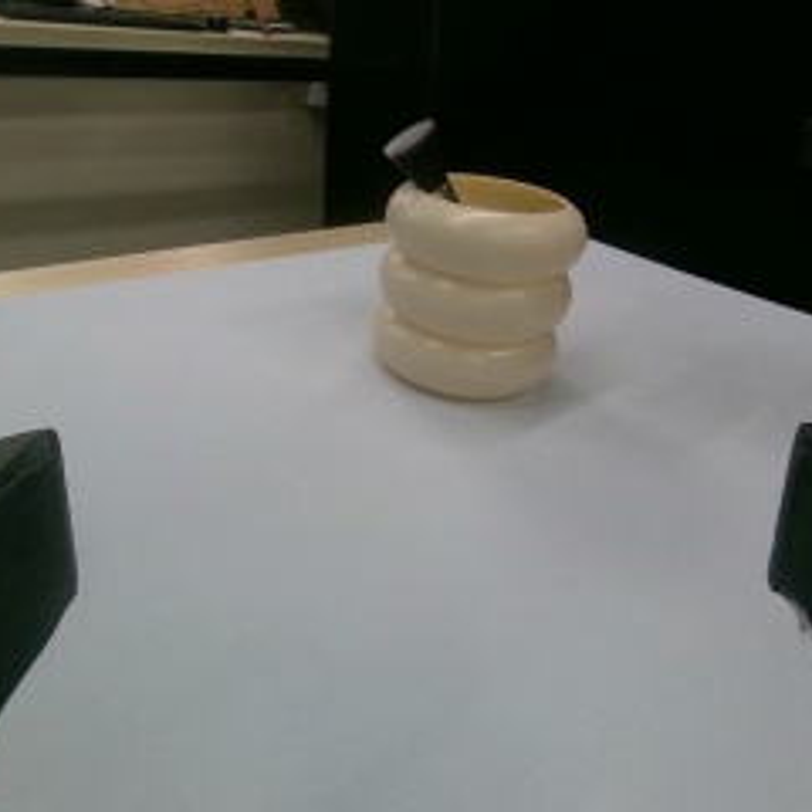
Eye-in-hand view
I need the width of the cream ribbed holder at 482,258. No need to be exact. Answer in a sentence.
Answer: My estimate is 10 cm.
